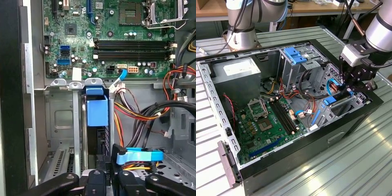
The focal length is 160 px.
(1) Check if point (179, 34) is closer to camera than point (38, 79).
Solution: no
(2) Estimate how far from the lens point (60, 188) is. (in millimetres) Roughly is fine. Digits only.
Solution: 97
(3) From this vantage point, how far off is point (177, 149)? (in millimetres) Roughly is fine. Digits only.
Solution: 321
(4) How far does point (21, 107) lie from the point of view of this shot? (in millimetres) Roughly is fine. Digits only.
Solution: 142
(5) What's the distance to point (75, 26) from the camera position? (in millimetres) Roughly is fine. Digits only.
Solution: 301
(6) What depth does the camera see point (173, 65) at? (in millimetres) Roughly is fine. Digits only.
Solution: 311
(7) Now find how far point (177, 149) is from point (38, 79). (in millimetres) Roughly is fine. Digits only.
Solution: 293
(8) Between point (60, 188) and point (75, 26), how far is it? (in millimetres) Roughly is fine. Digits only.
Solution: 278
